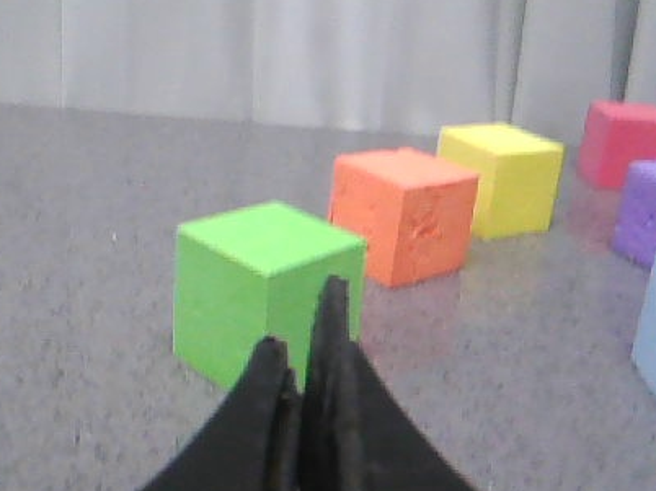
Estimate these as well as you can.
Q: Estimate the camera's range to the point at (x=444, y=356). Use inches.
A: 15.3 inches.
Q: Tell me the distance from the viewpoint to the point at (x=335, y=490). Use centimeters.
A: 8.9 centimeters.
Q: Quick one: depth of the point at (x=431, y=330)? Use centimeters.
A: 41.3 centimeters.
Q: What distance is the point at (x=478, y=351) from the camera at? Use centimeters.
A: 39.7 centimeters.
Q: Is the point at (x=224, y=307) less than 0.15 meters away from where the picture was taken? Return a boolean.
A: False
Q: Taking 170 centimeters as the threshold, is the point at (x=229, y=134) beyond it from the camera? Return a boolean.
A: False
